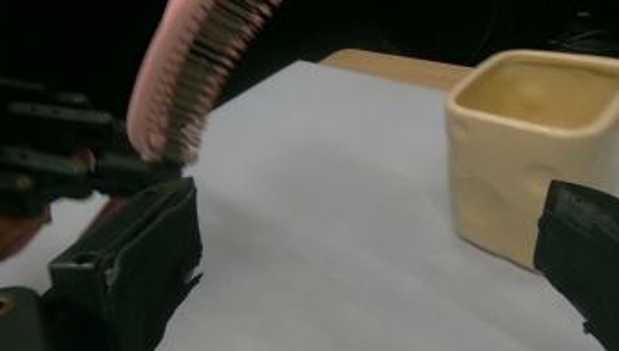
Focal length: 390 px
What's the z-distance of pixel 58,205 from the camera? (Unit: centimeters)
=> 46.6 centimeters.
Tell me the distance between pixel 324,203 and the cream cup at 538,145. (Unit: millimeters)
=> 196 millimeters.
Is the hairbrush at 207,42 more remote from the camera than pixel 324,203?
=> No.
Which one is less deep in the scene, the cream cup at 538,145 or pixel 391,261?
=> The cream cup at 538,145.
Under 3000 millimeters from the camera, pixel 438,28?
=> Yes.
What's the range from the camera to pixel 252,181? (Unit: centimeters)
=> 40.7 centimeters.
